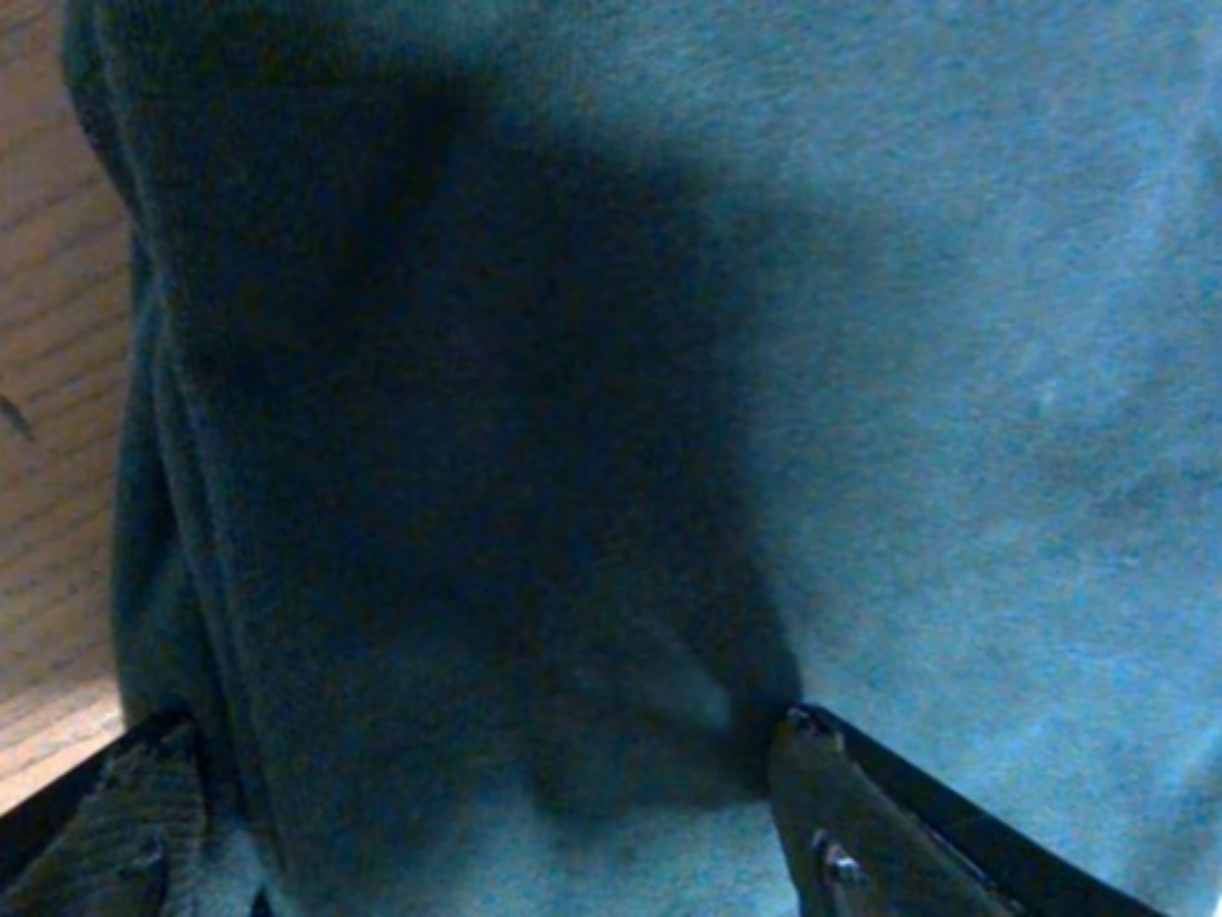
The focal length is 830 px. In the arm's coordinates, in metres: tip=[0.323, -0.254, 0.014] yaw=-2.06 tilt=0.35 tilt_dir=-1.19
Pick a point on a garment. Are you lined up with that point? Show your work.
Garment: pixel (716, 345)
Going straight down, the gripper lands at: (483, 753)
Gap right in the picture: about 0.027 m
Gap up in the picture: about 0.046 m
Picture right, in the arm's axes = (cos(yaw), sin(yaw)) = (cos(-2.06), sin(-2.06)) = (-0.470, -0.883)
Picture up, in the arm's axes = (-sin(yaw), cos(yaw)) = (0.883, -0.470)
Move = gap right * picture right + gap up * picture up = 0.027 * (-0.470, -0.883) + 0.046 * (0.883, -0.470) = (0.028, -0.045) m
New position = tip + move = (0.323, -0.254) + (0.028, -0.045) = (0.351, -0.299) m
Distance to move = sqrt(0.028^2 + (-0.045)^2) = 0.053 m
Lined up (within 0.02 m)? 0.053 >= 0.02, so no
